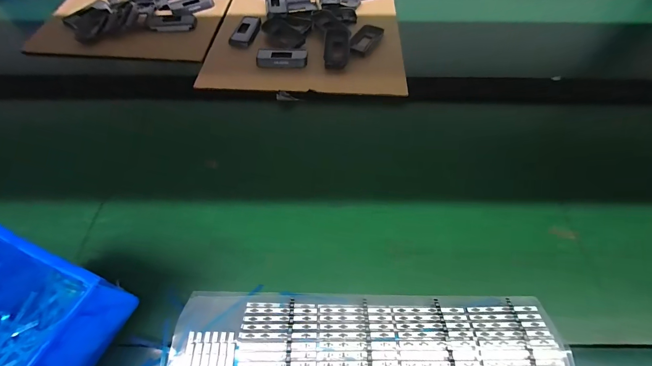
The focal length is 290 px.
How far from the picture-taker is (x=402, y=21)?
0.945 metres

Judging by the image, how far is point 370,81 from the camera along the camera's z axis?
1.348 ft

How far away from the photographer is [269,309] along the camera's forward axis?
245 millimetres

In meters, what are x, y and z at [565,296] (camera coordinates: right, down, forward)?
(0.228, 0.108, 0.271)

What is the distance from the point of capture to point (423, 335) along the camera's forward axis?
0.230 m

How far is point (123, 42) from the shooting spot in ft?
1.551

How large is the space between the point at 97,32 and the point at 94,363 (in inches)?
20.00

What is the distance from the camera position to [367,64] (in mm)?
429

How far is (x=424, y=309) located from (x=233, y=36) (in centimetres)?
46.4

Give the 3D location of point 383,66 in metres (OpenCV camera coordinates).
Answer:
(0.086, -0.174, 0.425)

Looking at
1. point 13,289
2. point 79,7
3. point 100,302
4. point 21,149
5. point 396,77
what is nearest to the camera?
point 100,302

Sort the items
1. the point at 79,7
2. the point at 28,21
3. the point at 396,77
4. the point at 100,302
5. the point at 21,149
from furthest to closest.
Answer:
the point at 28,21 > the point at 79,7 > the point at 21,149 > the point at 396,77 > the point at 100,302

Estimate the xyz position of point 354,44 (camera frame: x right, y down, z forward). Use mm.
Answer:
(44, -219, 451)

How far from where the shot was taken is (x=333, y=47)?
431 mm

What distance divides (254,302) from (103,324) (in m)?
0.111

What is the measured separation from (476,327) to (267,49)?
17.05 inches

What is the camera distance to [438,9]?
0.903m

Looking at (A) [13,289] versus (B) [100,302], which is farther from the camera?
(A) [13,289]

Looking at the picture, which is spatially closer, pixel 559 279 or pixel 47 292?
pixel 47 292

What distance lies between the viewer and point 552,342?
0.750 ft

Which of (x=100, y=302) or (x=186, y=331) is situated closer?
(x=100, y=302)

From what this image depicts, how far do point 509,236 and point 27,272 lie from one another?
1.469ft

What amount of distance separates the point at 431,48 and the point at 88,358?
111.0 cm
